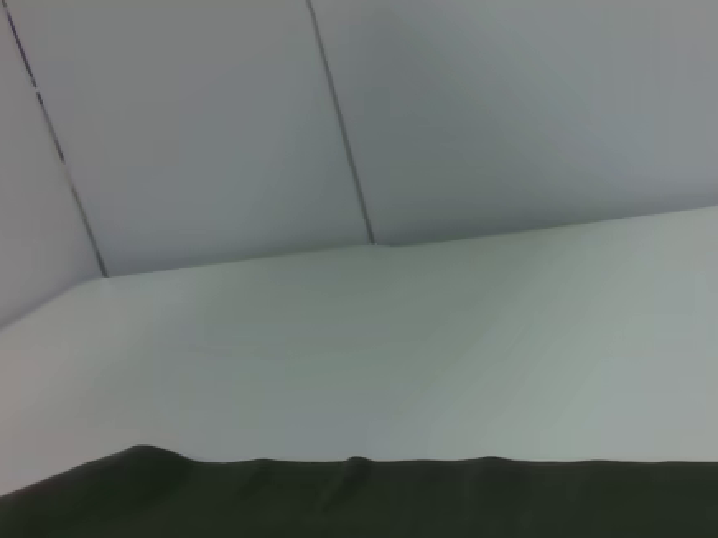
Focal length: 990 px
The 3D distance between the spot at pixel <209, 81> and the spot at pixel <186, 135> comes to seven centimetres.
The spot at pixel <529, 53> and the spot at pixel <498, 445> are forty-four centimetres apart.
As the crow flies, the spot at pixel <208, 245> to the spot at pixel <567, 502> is seventy-three centimetres.
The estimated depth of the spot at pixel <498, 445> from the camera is fifty-eight centimetres.
